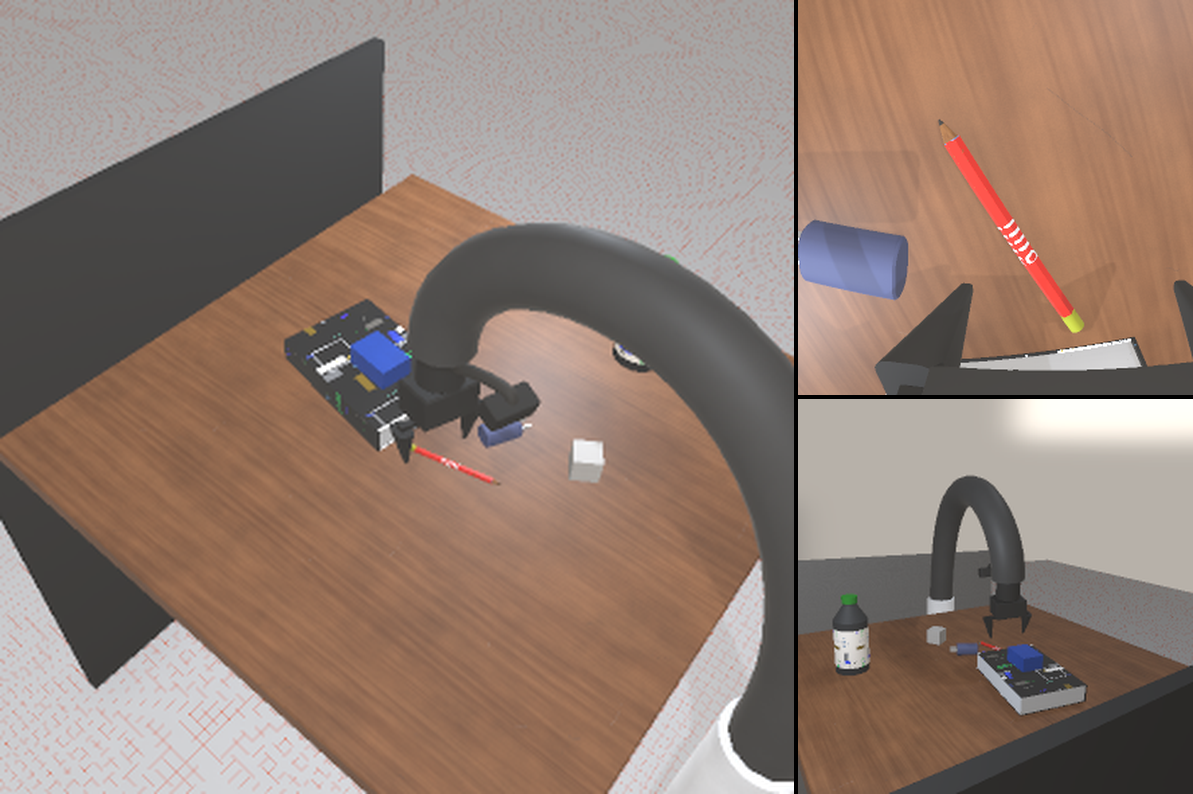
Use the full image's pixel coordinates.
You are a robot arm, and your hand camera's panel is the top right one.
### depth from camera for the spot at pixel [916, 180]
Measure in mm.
171

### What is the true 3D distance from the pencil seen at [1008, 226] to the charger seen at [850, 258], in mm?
70

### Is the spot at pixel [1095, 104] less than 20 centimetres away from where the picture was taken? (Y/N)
Y

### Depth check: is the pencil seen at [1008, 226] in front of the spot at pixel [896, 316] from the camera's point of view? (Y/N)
Y

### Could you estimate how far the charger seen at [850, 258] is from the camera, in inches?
6

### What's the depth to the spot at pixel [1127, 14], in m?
0.14

